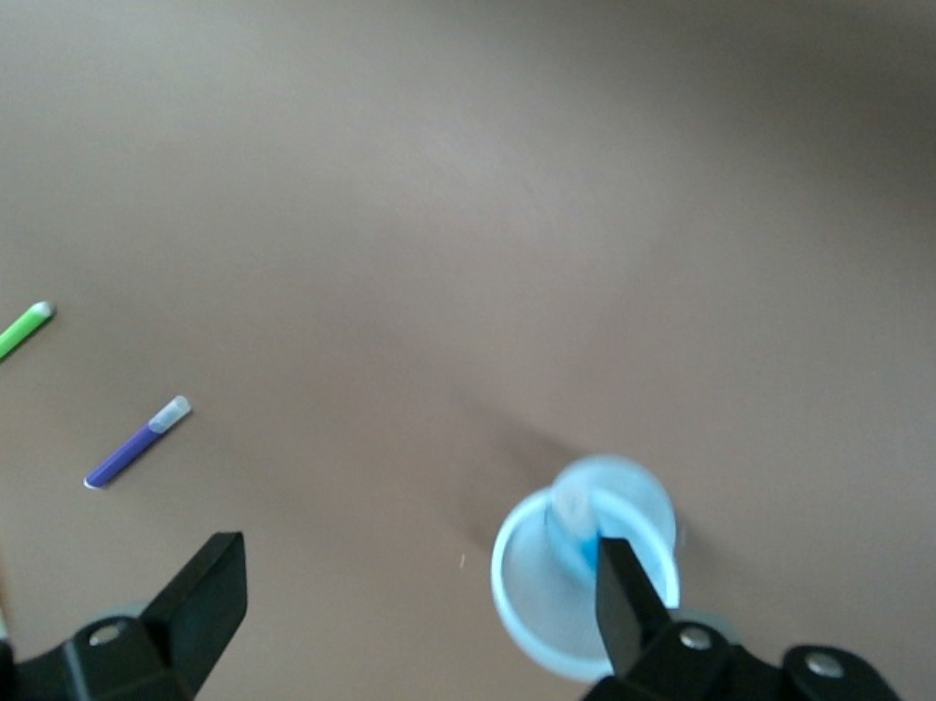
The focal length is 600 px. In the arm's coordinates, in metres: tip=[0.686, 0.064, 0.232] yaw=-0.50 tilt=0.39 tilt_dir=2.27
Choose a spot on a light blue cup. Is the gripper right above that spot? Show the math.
Light blue cup: pixel (605, 496)
Going straight down, the gripper lands at: (575, 433)
Error right in the image ≈ 0.029 m
Error up in the image ≈ -0.016 m
Image right, in the arm's axes = (cos(yaw), sin(yaw)) = (cos(-0.50), sin(-0.50)) = (0.878, -0.479)
Image up, in the arm's axes = (-sin(yaw), cos(yaw)) = (0.479, 0.878)
Move = error right × image right + error up × image up = 0.029 × (0.878, -0.479) + (-0.016) × (0.479, 0.878) = (0.018, -0.028) m
Goal = tip + move = (0.686, 0.064) + (0.018, -0.028) = (0.704, 0.036) m
Length of the move = √(0.018² + (-0.028)²) = 0.033 m
Lined up (within 0.02 m)? 0.033 ≥ 0.02, so no
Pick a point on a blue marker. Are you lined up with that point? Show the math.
Blue marker: pixel (179, 407)
Going straight down, the gripper lands at: (575, 433)
Error right in the image ≈ -0.323 m
Error up in the image ≈ 0.010 m
Image right, in the arm's axes = (cos(yaw), sin(yaw)) = (cos(-0.50), sin(-0.50)) = (0.878, -0.479)
Image up, in the arm's axes = (-sin(yaw), cos(yaw)) = (0.479, 0.878)
Move = error right × image right + error up × image up = -0.323 × (0.878, -0.479) + 0.010 × (0.479, 0.878) = (-0.279, 0.163) m
Goal = tip + move = (0.686, 0.064) + (-0.279, 0.163) = (0.407, 0.227) m
Length of the move = √((-0.279)² + 0.163²) = 0.323 m
Lined up (within 0.02 m)? 0.323 ≥ 0.02, so no
